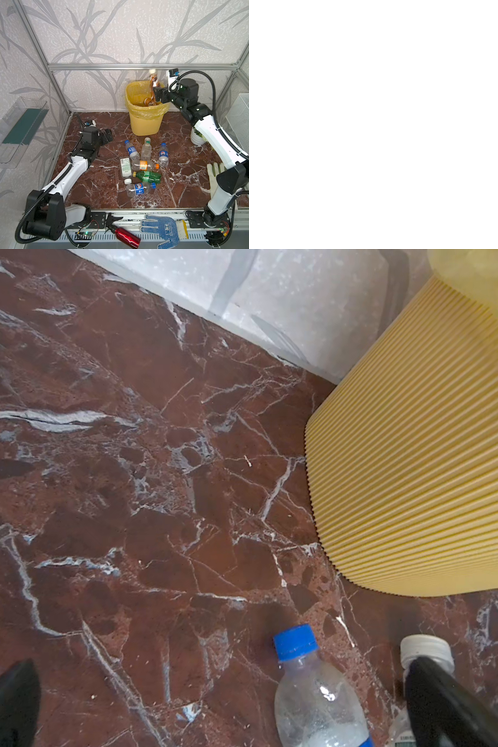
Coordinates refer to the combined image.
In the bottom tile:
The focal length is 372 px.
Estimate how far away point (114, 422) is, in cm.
32.0
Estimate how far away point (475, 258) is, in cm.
22.0
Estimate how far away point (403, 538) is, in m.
0.283
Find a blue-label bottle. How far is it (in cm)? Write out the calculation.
Pixel: (320, 718)
Edge pixels: (278, 737), (361, 707)
Apparent size = sqrt((361 - 278)^2 + (737 - 707)^2) = 88 px
True size: about 6.0 cm
Distance = focal length * true size / apparent size = 372 * 6.0 / 88 = 25.4 cm
